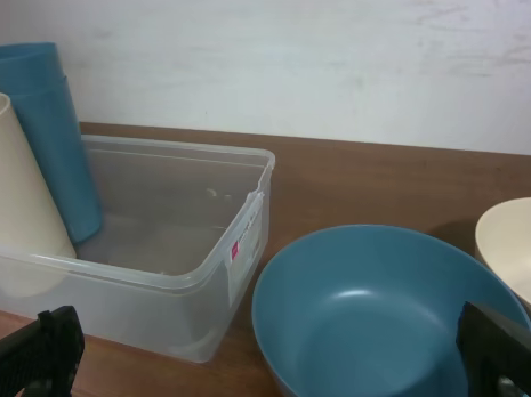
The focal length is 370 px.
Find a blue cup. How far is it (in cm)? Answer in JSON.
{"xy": [18, 71], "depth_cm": 30.4}
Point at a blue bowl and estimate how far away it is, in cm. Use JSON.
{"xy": [363, 290], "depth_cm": 31.0}
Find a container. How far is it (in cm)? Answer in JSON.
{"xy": [153, 288], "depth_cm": 22.3}
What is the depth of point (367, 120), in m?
0.590
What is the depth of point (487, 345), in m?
0.083
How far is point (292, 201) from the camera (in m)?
0.462
